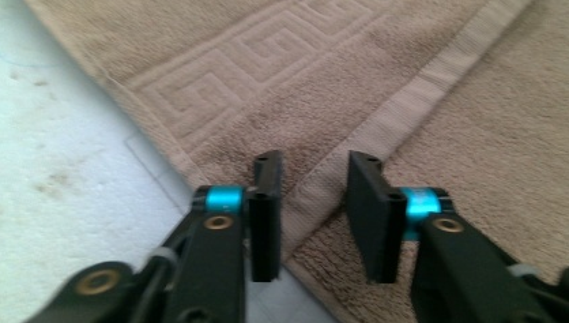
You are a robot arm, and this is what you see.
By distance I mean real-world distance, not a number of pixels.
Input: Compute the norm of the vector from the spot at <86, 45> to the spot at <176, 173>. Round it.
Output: 0.08 m
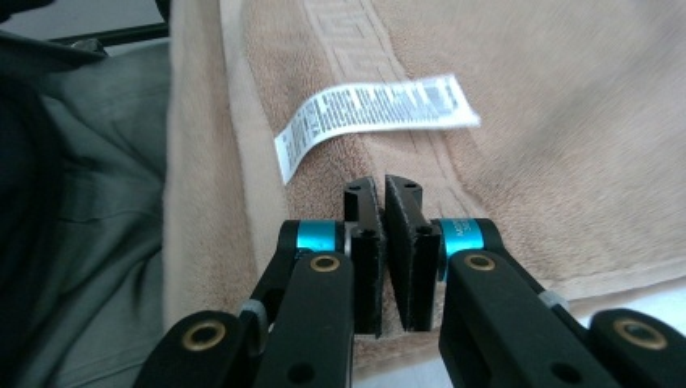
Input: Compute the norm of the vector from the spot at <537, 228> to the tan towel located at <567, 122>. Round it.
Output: 0.08 m
